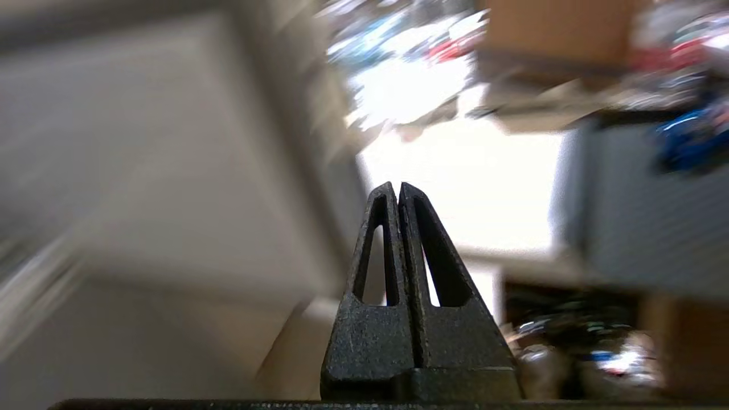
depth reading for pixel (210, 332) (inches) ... 36
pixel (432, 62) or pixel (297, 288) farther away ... pixel (432, 62)
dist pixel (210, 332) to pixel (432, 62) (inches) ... 32
